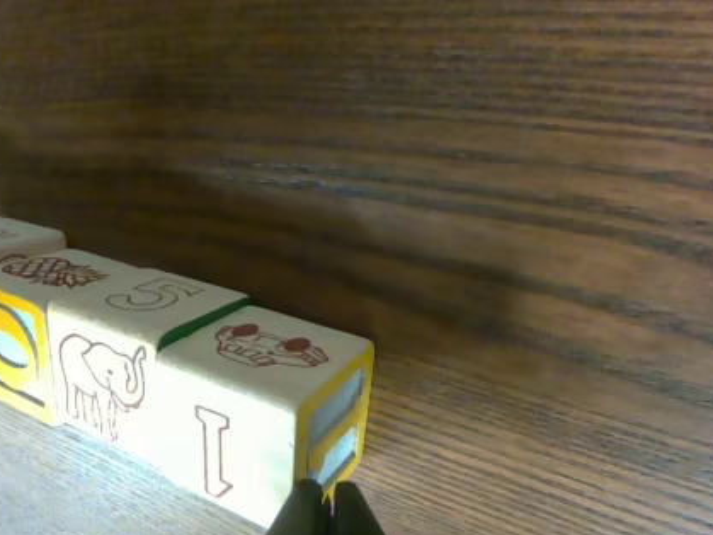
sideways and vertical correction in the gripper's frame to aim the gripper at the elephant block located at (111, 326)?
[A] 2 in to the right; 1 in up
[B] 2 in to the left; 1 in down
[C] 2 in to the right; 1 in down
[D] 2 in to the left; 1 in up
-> [D] 2 in to the left; 1 in up
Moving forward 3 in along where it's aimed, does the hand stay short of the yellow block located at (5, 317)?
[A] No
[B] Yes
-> [A] No
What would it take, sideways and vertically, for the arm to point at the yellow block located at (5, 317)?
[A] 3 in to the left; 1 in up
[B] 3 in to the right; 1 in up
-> [A] 3 in to the left; 1 in up
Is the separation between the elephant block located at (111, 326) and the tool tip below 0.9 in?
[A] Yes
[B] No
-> [B] No
